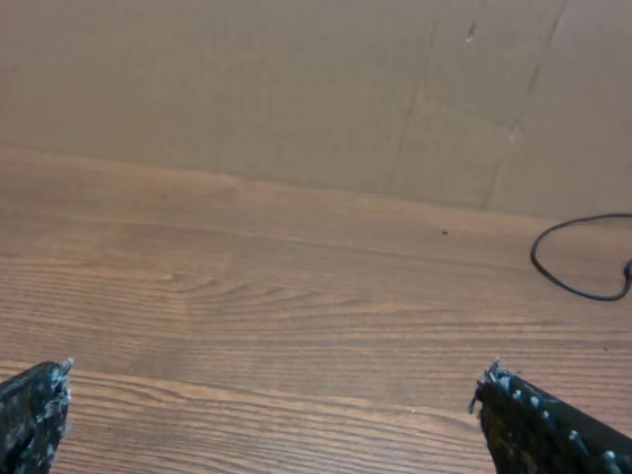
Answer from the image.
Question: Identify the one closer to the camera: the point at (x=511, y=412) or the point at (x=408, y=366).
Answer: The point at (x=511, y=412).

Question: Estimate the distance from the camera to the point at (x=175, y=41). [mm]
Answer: Roughly 532 mm.

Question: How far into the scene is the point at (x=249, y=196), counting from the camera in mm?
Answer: Roughly 562 mm.

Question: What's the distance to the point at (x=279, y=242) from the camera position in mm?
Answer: Roughly 475 mm.

